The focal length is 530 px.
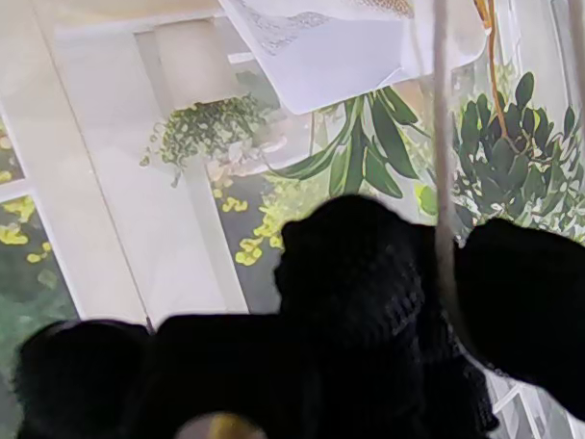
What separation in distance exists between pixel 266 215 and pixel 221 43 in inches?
6.15

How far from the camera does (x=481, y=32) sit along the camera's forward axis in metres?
0.65

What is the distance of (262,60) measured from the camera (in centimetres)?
49.1

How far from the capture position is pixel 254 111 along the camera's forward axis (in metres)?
0.49

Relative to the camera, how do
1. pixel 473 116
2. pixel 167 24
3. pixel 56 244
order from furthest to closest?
pixel 473 116
pixel 167 24
pixel 56 244

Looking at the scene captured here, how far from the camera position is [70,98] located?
1.355ft

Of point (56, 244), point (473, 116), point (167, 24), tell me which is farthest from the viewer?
point (473, 116)

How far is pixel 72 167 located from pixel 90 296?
10.1 cm

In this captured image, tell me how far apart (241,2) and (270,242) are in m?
0.22

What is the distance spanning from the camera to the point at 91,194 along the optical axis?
1.368 ft

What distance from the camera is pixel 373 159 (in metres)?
0.56

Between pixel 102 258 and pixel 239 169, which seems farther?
pixel 239 169

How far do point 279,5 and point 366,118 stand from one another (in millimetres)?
141

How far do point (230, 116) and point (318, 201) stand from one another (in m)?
0.12

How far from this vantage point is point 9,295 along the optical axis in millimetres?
384

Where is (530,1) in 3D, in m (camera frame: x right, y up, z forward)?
(0.318, 0.290, 0.708)

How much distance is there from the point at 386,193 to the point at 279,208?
0.13 metres

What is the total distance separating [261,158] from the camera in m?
0.49

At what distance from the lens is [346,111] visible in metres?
0.54

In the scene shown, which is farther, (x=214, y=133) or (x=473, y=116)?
(x=473, y=116)

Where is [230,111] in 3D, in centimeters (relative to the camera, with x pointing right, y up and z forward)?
(-5.5, 9.6, 47.9)

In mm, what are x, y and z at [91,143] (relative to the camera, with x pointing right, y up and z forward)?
(-156, 58, 419)

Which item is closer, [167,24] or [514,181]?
[167,24]
